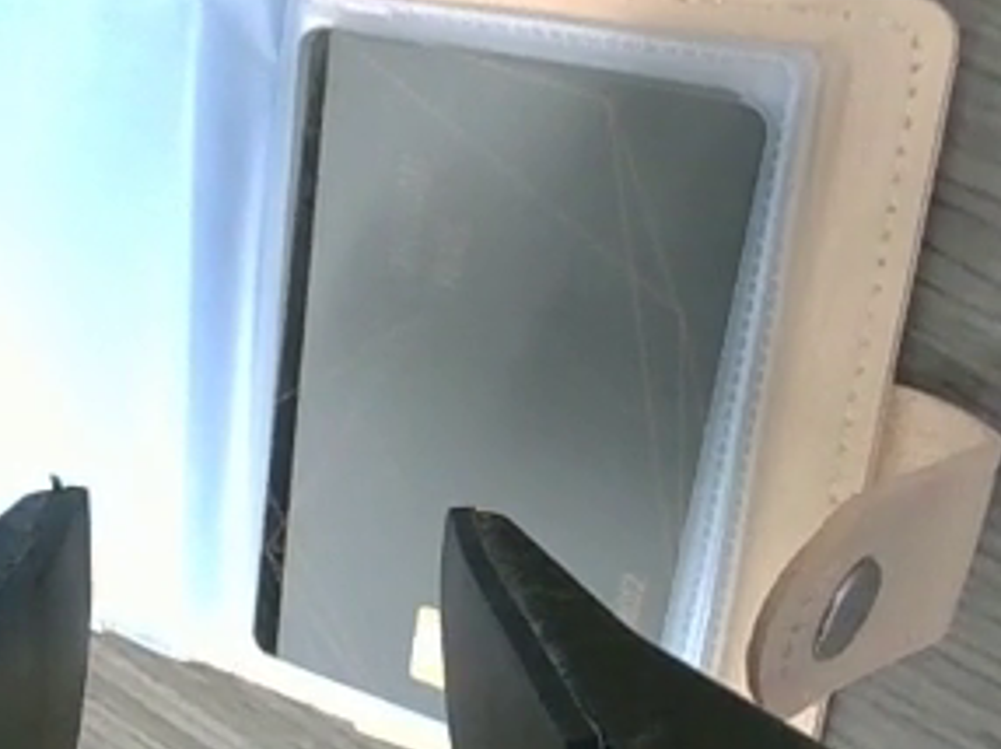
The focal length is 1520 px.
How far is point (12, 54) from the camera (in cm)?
20.3
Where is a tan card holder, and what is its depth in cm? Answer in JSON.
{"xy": [845, 568], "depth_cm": 13.2}
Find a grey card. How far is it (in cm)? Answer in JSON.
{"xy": [526, 190], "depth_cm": 17.2}
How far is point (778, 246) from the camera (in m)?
0.163
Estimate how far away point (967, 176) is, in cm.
15.5
